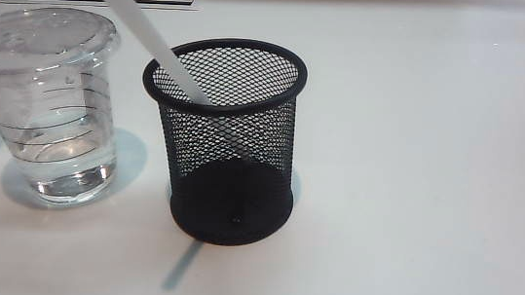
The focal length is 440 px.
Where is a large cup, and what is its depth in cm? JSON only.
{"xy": [229, 146], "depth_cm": 23.3}
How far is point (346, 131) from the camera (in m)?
0.37
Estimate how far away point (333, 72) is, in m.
0.46
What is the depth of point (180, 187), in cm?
26.8
